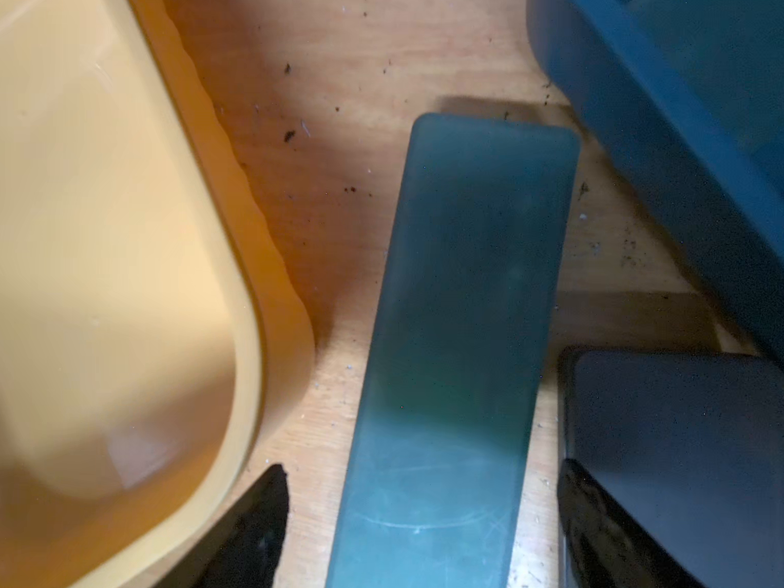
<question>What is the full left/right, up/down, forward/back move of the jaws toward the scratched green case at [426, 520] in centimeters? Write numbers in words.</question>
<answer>left zero centimetres, down four centimetres and forward one centimetre</answer>
